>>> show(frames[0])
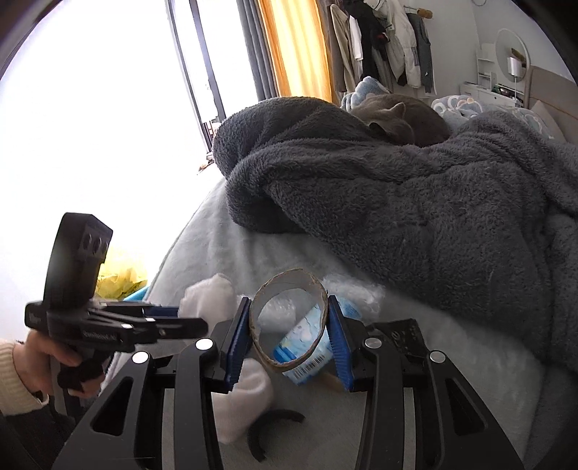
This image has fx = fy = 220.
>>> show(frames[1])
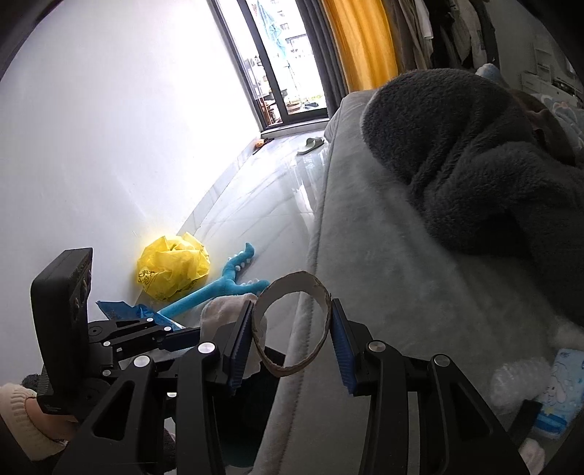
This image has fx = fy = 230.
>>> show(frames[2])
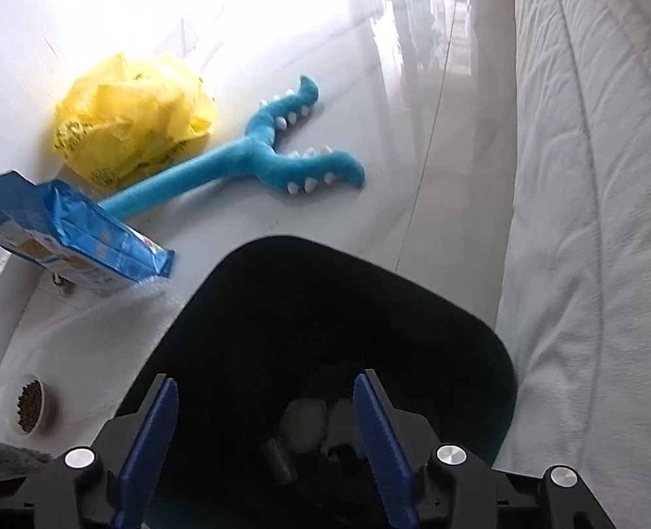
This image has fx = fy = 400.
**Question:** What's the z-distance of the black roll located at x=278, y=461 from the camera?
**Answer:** 0.430 m

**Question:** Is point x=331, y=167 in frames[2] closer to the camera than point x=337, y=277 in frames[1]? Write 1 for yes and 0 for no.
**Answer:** 0

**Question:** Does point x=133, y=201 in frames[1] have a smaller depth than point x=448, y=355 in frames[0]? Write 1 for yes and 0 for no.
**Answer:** 0

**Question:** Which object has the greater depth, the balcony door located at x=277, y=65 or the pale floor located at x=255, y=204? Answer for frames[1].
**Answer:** The balcony door

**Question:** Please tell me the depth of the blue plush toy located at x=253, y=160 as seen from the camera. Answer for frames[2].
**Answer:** 0.647 m

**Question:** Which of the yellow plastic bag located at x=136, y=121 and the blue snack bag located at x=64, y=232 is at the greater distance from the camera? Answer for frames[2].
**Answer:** The yellow plastic bag

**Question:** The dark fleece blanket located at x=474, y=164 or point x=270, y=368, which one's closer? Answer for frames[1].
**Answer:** Point x=270, y=368

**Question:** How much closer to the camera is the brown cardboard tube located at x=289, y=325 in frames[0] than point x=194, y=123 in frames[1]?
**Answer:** 0.978 m

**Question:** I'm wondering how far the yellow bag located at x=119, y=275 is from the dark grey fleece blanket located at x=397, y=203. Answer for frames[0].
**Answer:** 1.117 m

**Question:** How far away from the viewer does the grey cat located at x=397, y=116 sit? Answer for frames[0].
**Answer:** 0.328 m

